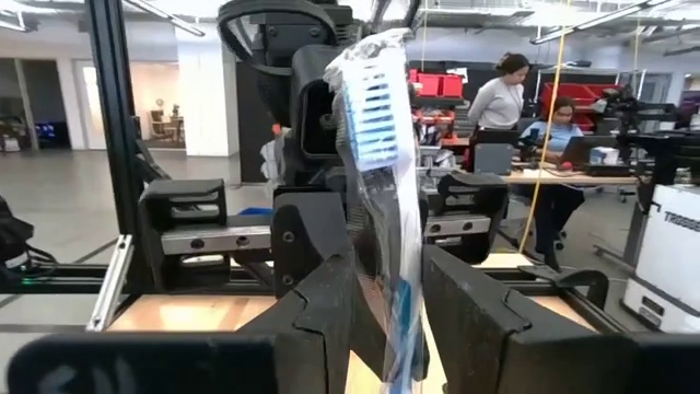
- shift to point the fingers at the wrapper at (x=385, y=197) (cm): left by 0 / up by 2
